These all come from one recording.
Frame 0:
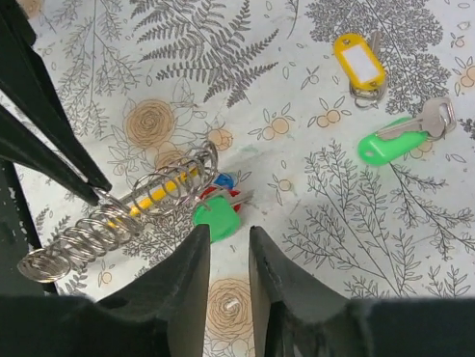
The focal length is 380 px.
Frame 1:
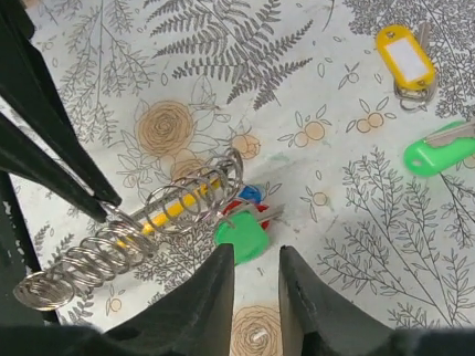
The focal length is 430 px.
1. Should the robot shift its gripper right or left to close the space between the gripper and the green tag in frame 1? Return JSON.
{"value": "right"}
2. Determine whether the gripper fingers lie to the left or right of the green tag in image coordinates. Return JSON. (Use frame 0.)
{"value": "left"}
